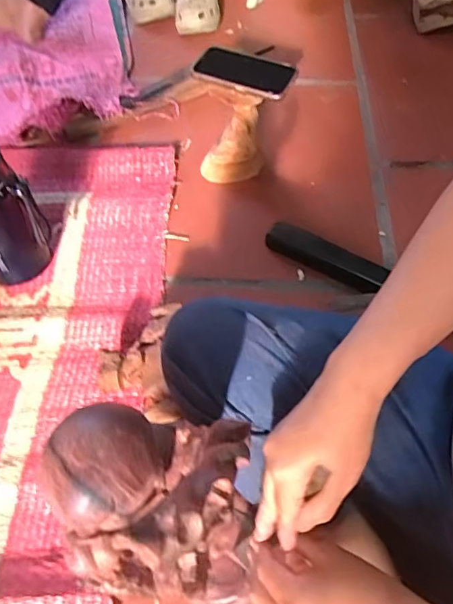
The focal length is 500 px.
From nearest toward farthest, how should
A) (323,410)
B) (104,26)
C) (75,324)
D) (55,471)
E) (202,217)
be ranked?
(55,471) < (323,410) < (75,324) < (202,217) < (104,26)

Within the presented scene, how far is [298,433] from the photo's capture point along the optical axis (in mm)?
361

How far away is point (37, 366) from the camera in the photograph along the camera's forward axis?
2.199 ft

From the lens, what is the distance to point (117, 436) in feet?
0.682

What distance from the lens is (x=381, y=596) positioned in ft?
1.144

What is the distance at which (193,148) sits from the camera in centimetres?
91.4

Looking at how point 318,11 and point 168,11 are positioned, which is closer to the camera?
point 168,11

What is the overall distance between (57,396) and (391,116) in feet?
2.549

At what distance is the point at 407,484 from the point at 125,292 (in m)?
0.462

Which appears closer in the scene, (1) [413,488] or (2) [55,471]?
(2) [55,471]

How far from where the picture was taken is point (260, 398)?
1.445 ft

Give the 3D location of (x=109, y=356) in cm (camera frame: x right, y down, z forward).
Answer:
(-14.0, 6.6, 61.0)

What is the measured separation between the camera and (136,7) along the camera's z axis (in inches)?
43.25

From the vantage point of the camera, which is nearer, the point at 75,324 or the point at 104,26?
the point at 75,324

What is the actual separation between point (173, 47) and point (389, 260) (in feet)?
2.326

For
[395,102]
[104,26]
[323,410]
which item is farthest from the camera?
[104,26]

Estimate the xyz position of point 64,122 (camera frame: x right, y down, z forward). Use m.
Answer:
(-0.290, -0.322, 0.899)

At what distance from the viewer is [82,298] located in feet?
2.394

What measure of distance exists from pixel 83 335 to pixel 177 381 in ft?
0.915

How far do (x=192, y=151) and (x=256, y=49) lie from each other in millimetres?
325

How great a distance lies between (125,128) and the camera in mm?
906

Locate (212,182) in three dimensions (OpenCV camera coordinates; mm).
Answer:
(-23, -205, 861)

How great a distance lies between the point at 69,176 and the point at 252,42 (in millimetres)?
529
